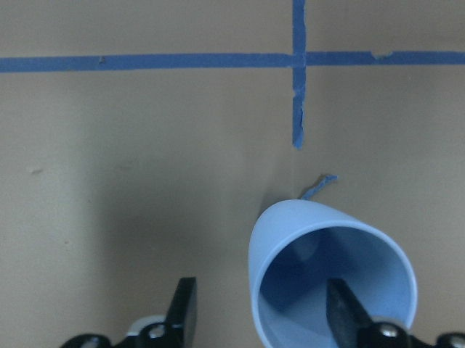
Which way should the end effector shift to line up with the cup seen at <306, 243>, left or right?
=> right
